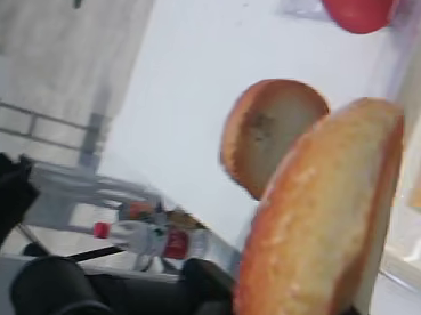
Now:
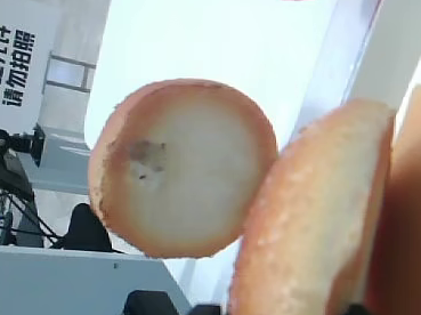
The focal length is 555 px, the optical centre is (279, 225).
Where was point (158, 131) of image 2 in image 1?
[269, 109]
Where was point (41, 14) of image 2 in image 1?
out of view
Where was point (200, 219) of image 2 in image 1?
hidden
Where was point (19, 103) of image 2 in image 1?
out of view
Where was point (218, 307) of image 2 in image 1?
on the gripper
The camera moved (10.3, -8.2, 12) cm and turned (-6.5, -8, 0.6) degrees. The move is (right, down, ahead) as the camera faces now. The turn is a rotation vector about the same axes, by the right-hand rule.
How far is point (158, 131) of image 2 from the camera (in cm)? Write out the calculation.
In image 1: (269, 109)
Lens distortion: small
Corrected for the turn = (269, 109) rotated by (6.5, 8, -0.6) degrees = (346, 40)
Parallax in x = 346 - 158 = 188 px
Pixels from centre = 346 - 279 = 67 px
Depth = (focal length * move right - pixels from centre * move ahead) / parallax = (555 * 10.3 - 67 * 12) / 188 = (5716.5 - 804) / 188 = 4912.5 / 188 = 26.1 cm
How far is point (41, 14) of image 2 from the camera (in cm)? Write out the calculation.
In image 1: out of view, so can't triangulate
Estimated depth ~ 244.7 cm
